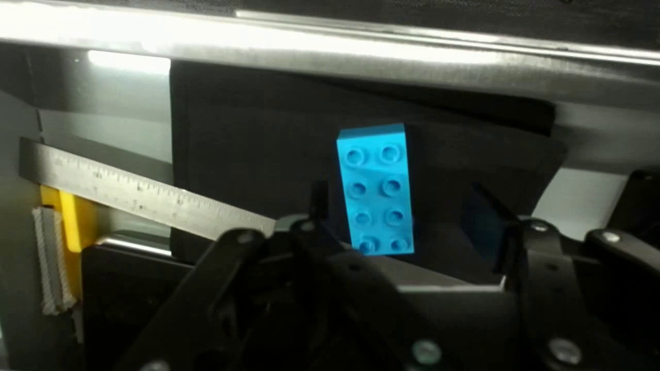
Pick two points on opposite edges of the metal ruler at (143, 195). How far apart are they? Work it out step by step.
Real span ≈ 2.5 cm
Opposite edges: (137, 216), (149, 179)
Apparent span = √((149 - 137)² + (216 - 179)²) = 39 px
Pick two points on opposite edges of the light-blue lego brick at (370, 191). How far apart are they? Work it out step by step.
Real span ≈ 3.4 cm
Opposite edges: (343, 194), (409, 188)
Apparent span = √((409 - 343)² + (194 - 188)²) = 66 px
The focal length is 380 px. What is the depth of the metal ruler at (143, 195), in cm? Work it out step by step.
Depth = focal length · real span / apparent span = 380 · 2.5 / 39 = 24.4 cm
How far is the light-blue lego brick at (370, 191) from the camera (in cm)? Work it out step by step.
Depth = focal length · real span / apparent span = 380 · 3.4 / 66 = 19.6 cm
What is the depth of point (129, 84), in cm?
23.2
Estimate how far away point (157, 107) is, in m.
0.232
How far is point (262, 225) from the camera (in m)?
0.227
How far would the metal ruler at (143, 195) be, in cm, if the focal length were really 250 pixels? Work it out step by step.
Depth = focal length · real span / apparent span = 250 · 2.5 / 39 = 16.0 cm
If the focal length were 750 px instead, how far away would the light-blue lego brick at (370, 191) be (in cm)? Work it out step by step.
Depth = focal length · real span / apparent span = 750 · 3.4 / 66 = 38.6 cm
